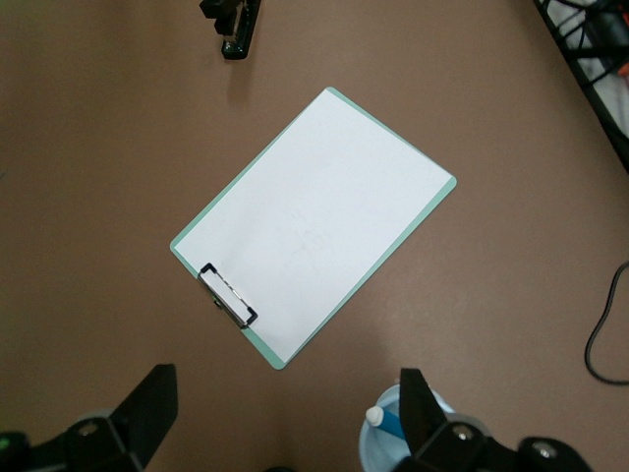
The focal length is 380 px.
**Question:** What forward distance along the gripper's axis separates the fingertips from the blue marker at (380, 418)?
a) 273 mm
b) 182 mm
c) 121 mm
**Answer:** c

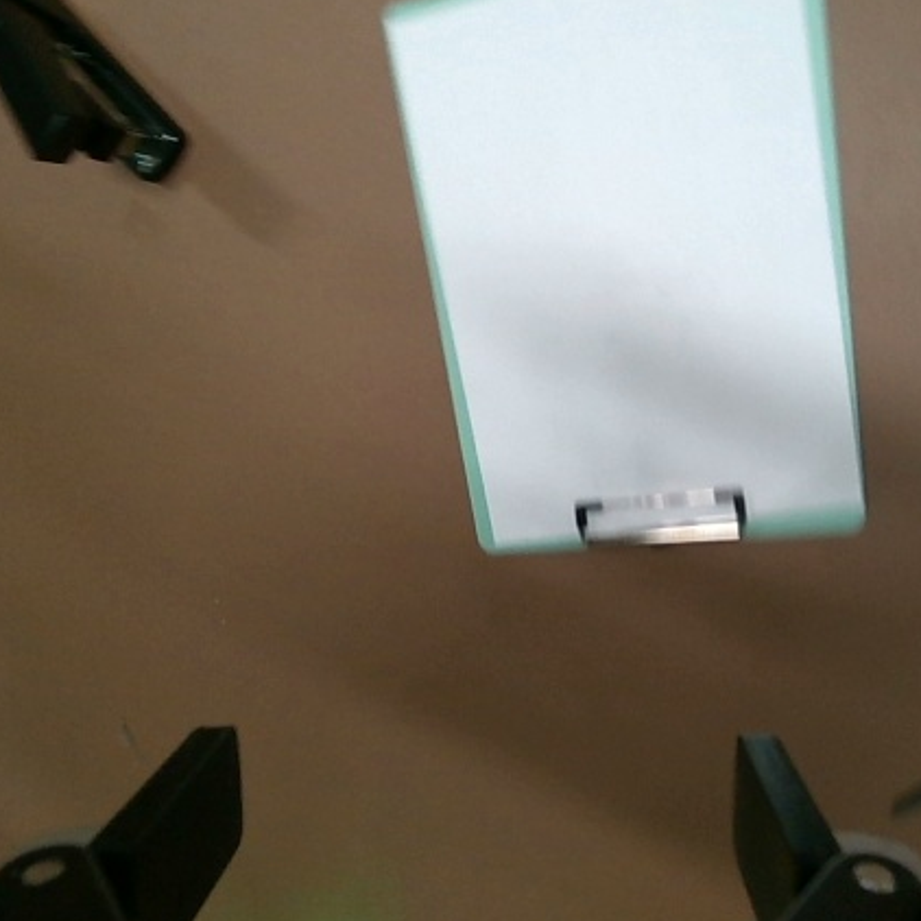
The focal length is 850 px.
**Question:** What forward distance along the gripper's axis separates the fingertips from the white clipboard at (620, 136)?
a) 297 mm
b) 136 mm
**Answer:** a

